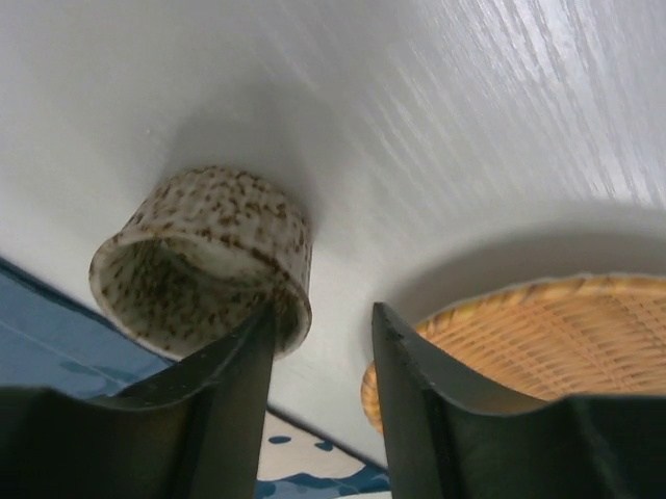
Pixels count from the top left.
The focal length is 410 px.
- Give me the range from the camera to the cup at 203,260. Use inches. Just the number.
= 6.4
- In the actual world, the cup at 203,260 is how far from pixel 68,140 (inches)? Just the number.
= 2.4
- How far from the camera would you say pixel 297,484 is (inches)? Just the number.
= 14.5
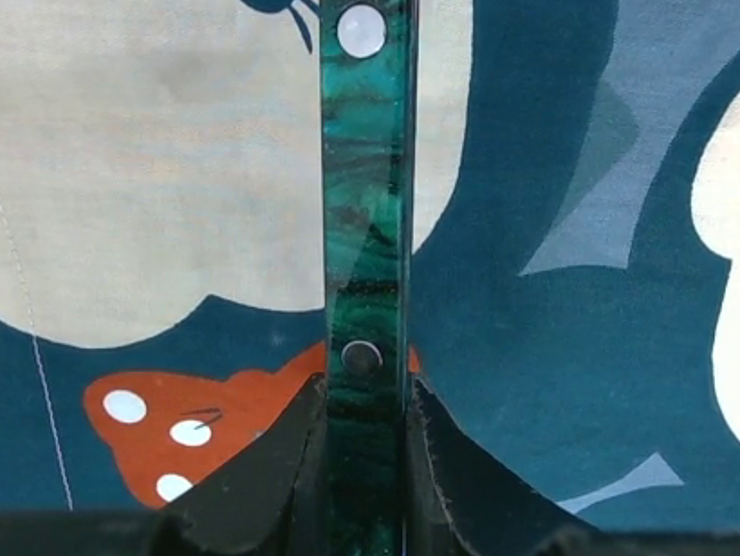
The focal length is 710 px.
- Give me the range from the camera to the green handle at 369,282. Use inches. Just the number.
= 4.3
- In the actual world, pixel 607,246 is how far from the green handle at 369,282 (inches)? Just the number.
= 2.1
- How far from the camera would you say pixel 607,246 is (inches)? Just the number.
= 5.4
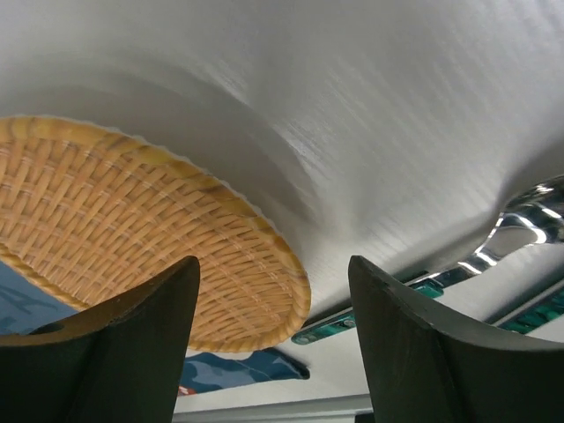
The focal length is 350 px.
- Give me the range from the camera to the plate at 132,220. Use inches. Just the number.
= 6.2
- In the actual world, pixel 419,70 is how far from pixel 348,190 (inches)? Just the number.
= 2.0
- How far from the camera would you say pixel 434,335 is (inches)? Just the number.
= 2.8
